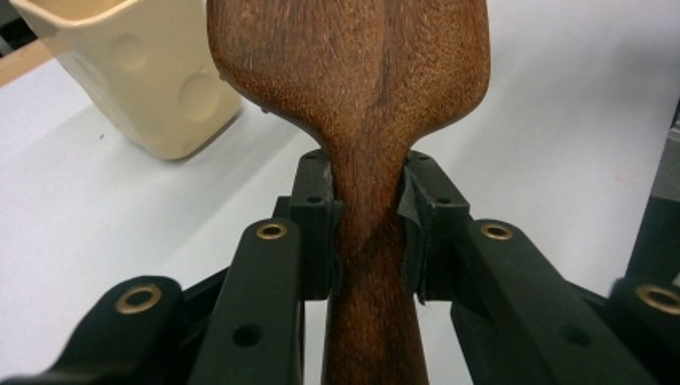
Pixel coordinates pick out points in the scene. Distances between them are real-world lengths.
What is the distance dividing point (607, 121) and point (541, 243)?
122 mm

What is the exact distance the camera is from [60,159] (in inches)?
10.60

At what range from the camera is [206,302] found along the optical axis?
0.229 ft

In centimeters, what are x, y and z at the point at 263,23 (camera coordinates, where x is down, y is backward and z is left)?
(-4.5, -9.2, 2.0)

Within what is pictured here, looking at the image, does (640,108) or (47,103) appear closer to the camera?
(640,108)

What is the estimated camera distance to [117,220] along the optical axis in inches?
9.16

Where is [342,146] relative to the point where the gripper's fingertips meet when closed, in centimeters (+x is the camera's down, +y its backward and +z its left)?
(-1.4, 1.7, 0.9)

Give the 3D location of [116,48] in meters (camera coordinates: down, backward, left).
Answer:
(-0.075, -0.179, 0.116)

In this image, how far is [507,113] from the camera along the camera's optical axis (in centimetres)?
26.4

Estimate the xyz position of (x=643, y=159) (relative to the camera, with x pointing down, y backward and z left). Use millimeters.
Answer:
(-22, -231, -204)

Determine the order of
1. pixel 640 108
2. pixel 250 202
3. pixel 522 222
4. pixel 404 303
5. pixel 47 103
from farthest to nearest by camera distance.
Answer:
pixel 47 103 → pixel 640 108 → pixel 250 202 → pixel 522 222 → pixel 404 303

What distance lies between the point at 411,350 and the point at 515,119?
231 mm

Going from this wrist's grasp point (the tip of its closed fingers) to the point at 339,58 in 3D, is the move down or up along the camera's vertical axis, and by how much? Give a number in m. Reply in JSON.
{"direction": "up", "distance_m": 0.038}

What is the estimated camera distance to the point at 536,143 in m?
0.246

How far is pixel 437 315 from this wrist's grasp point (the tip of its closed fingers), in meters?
0.106

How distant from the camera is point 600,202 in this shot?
0.708ft

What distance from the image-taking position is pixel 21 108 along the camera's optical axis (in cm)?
30.9

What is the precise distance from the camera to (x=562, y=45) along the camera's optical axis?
302mm

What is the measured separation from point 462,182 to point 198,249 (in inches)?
6.92

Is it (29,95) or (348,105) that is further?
(29,95)

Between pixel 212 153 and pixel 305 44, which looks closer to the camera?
pixel 305 44

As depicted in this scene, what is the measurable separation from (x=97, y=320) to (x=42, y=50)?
1.545 ft

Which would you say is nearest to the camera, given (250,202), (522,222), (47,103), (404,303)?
(404,303)

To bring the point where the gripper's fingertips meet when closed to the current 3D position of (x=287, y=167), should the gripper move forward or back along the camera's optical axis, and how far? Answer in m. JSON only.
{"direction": "forward", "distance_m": 0.137}

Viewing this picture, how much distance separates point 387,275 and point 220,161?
0.202 meters

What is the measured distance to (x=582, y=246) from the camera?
0.660 feet

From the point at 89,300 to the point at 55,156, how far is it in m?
0.139
